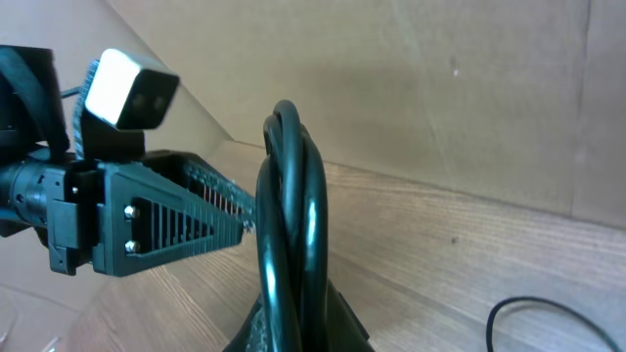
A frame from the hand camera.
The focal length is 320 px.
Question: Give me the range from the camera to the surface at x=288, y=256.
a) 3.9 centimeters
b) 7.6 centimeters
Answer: b

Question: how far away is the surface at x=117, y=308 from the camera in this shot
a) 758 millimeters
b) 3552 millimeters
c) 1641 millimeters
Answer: a

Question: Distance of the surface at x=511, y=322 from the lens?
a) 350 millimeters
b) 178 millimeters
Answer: a

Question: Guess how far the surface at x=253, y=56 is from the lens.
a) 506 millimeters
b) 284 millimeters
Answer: a

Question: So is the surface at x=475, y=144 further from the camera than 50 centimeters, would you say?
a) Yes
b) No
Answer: b

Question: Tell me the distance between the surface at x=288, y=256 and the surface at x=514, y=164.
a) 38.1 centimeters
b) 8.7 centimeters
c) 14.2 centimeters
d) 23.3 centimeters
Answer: a

